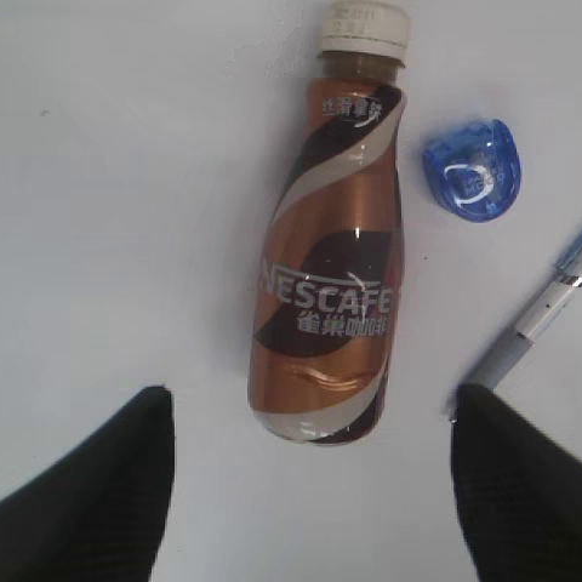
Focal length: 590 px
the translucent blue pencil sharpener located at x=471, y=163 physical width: 3.7cm
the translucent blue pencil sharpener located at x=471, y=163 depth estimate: 24.5cm
